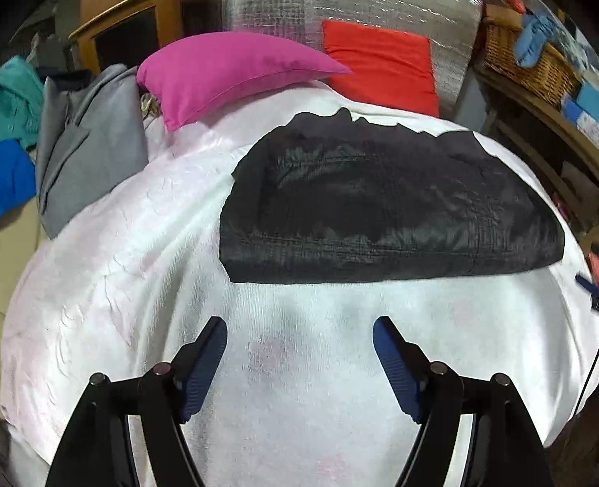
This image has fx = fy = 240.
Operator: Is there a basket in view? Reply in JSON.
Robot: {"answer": "yes"}
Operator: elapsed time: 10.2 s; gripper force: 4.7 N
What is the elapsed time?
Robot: The elapsed time is 10.2 s.
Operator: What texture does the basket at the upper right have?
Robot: It has a woven, wicker-like texture.
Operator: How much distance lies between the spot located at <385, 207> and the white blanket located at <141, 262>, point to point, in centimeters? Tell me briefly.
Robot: Best guess: 28.2 centimeters.
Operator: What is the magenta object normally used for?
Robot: It is a pillow, normally used for resting or supporting the head or body.
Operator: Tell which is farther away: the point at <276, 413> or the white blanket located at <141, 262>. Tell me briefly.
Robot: I think the white blanket located at <141, 262>.
